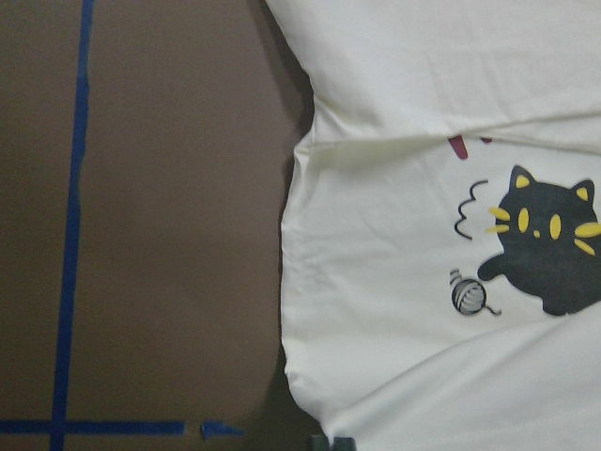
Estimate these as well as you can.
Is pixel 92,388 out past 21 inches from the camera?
no
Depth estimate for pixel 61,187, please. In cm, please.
approximately 33.0 centimetres
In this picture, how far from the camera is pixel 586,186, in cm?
approximately 38.6 centimetres
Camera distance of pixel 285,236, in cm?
approximately 35.1 centimetres
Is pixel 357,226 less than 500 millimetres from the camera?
yes
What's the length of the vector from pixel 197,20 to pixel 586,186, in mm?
approximately 362 millimetres
